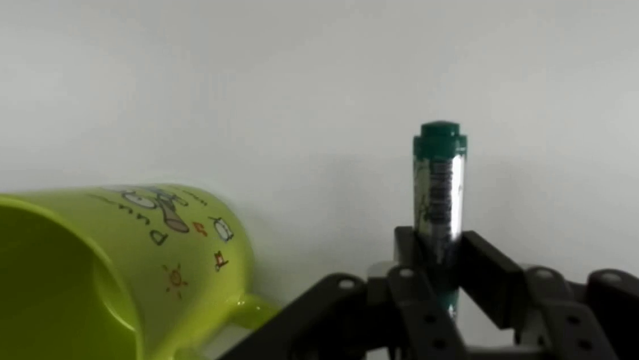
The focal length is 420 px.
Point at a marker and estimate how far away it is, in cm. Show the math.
Position in the image: (440, 144)
Edge pixels: (415, 220), (462, 220)
Apparent size = 462 - 415 = 47 px
True size ≈ 1.7 cm
Depth = focal length · true size / apparent size = 420 · 1.7 / 47 = 15.2 cm
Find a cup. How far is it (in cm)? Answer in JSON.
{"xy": [126, 255], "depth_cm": 12.1}
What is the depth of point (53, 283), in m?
0.182
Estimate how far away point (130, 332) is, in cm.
20.6
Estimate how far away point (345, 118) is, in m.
0.203
